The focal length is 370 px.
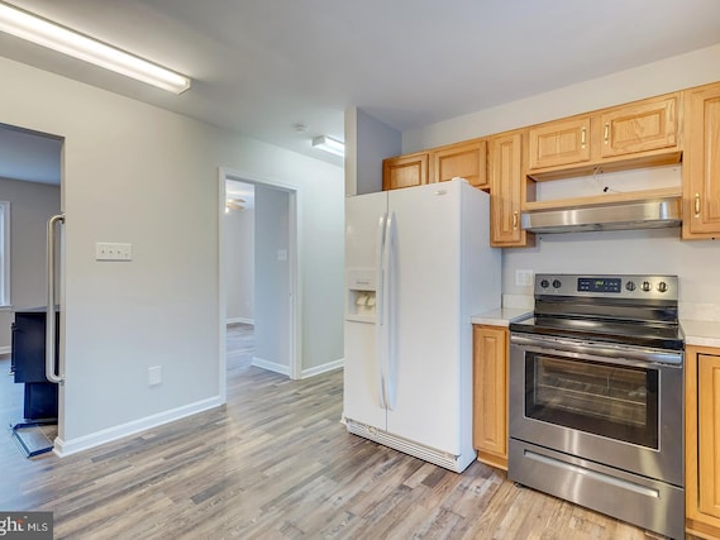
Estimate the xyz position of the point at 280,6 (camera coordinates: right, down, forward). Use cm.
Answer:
(-38, -125, 177)

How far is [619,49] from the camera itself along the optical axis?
204 cm

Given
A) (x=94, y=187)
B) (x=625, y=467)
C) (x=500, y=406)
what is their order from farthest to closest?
(x=94, y=187) > (x=500, y=406) > (x=625, y=467)

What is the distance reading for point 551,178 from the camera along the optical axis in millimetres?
2523

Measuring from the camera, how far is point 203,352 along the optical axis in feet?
10.6

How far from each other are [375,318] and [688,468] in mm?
1757

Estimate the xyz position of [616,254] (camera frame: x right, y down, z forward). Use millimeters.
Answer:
(1622, -96, 2284)

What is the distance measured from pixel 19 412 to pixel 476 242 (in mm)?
3934

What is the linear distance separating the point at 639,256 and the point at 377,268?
161 cm

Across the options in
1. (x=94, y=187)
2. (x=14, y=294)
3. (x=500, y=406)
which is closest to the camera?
(x=500, y=406)

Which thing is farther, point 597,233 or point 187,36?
point 597,233

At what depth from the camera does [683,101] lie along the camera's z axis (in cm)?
189

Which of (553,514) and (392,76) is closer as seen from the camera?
(553,514)

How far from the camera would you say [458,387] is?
2.19 m

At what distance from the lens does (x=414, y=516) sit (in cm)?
184

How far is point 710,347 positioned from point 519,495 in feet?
3.93

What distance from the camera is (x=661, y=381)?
1661mm

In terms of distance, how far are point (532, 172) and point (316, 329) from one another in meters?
2.74

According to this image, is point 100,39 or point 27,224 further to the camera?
point 27,224

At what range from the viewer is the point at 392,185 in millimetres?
3038

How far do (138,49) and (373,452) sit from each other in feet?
9.30

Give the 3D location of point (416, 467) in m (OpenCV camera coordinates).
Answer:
(0.36, 1.23, 2.30)

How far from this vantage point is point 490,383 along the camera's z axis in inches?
88.6
